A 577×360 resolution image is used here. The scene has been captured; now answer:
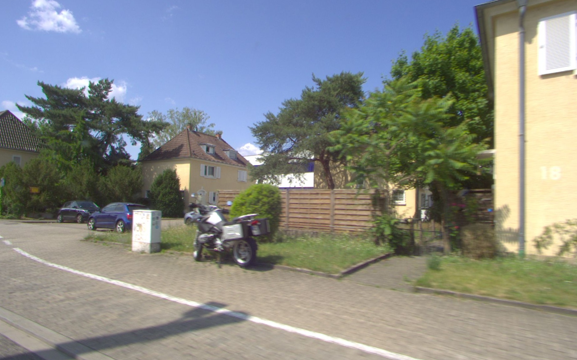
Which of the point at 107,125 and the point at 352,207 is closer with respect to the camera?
the point at 352,207

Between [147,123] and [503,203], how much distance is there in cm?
3533

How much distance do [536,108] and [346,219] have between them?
577 cm

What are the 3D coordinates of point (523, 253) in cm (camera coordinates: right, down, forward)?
(552, 166, 760)

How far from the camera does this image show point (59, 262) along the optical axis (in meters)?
7.19

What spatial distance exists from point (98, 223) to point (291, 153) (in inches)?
505

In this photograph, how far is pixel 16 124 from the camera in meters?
33.6

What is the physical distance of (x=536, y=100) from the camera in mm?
7989

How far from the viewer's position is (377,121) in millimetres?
9813

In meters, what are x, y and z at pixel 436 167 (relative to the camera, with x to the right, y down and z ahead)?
(3.58, -0.28, 7.87)

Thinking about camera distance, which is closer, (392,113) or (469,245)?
(469,245)

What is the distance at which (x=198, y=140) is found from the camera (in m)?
40.0

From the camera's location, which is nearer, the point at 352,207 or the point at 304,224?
the point at 352,207

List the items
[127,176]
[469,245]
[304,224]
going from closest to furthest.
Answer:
[469,245] → [304,224] → [127,176]

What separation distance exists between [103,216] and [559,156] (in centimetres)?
1695

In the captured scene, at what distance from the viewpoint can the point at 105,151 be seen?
35.0 meters

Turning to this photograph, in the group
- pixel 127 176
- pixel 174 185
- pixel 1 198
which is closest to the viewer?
pixel 1 198

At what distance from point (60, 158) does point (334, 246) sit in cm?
2990

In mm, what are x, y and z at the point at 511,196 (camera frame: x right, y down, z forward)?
(5544, 393, 8075)

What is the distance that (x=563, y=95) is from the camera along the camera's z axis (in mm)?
7719

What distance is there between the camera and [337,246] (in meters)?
8.31

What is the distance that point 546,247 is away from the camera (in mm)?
7635

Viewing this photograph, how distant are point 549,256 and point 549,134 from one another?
2770mm
